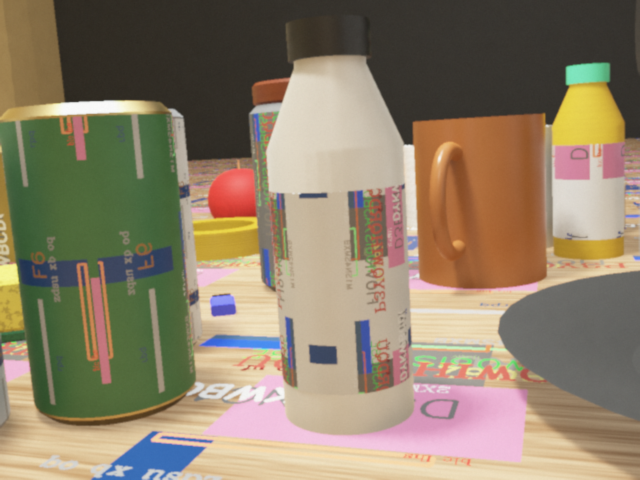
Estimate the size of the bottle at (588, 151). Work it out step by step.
True span ≈ 14.3 cm
Edge pixels: (588, 64), (588, 259)
Apparent span = 259 - 64 = 195 px
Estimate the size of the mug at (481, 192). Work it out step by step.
True span ≈ 10.8 cm
Edge pixels: (478, 118), (485, 288)
Apparent span = sqrt((485 - 478)^2 + (288 - 118)^2) = 170 px
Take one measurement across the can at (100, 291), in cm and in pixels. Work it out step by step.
True span ≈ 12.0 cm
Edge pixels: (83, 103), (113, 423)
Apparent span = sqrt((113 - 83)^2 + (423 - 103)^2) = 321 px
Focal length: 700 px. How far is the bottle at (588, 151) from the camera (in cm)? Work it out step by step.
Distance = focal length * true span / apparent span = 700 * 14.3 / 195 = 51.3 cm
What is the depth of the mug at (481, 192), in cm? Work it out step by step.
Distance = focal length * true span / apparent span = 700 * 10.8 / 170 = 44.5 cm
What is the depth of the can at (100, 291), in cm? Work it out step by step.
Distance = focal length * true span / apparent span = 700 * 12.0 / 321 = 26.2 cm
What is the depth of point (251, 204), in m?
0.76
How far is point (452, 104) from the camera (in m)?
3.08
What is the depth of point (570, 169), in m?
0.52
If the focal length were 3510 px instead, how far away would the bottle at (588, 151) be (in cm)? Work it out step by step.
Distance = focal length * true span / apparent span = 3510 * 14.3 / 195 = 257.4 cm
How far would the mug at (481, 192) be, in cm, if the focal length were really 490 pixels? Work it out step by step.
Distance = focal length * true span / apparent span = 490 * 10.8 / 170 = 31.1 cm
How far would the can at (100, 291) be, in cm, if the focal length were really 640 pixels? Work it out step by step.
Distance = focal length * true span / apparent span = 640 * 12.0 / 321 = 23.9 cm
